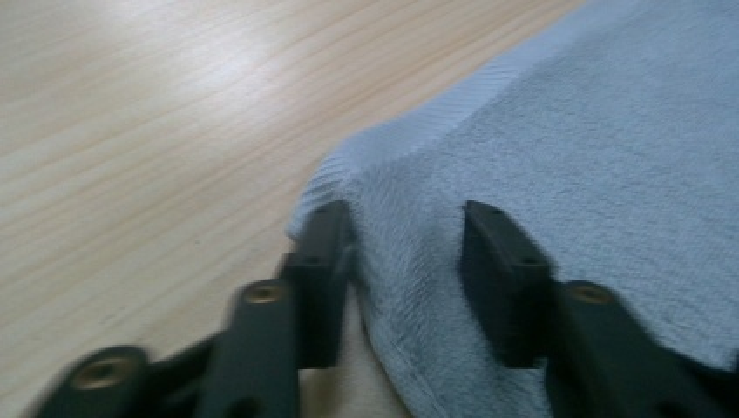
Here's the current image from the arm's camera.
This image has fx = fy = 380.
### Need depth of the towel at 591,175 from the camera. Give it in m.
about 0.118 meters

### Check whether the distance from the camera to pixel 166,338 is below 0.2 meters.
yes

